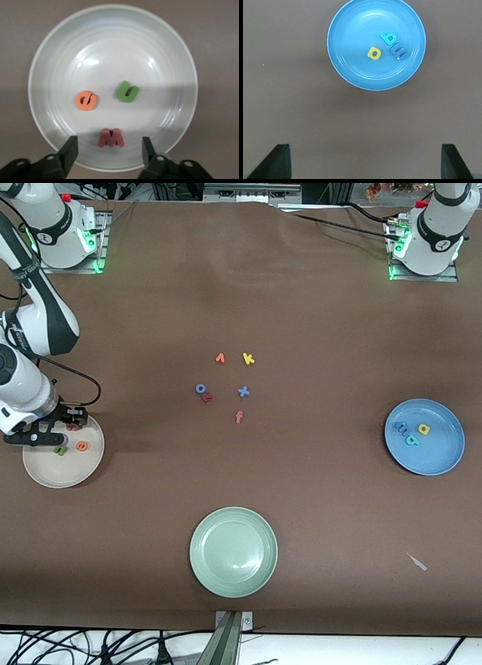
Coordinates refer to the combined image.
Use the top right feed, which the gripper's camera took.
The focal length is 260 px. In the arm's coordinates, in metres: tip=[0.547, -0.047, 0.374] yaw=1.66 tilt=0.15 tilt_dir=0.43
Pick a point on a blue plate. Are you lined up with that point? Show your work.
Blue plate: at (361, 20)
Spot straight below the gripper: (368, 41)
Error right in the image ≈ -0.013 m
Error up in the image ≈ 0.042 m
Image right, in the arm's axes = (cos(yaw), sin(yaw)) = (cos(1.66), sin(1.66)) = (-0.089, 0.996)
Image up, in the arm's axes = (-sin(yaw), cos(yaw)) = (-0.996, -0.089)
Move = error right × image right + error up × image up = -0.013 × (-0.089, 0.996) + 0.042 × (-0.996, -0.089) = (-0.041, -0.017) m
Goal = tip + move = (0.547, -0.047) + (-0.041, -0.017) = (0.506, -0.064) m
Length of the move = √((-0.041)² + (-0.017)²) = 0.044 m
Lined up (within 0.02 m)? 0.044 ≥ 0.02, so no
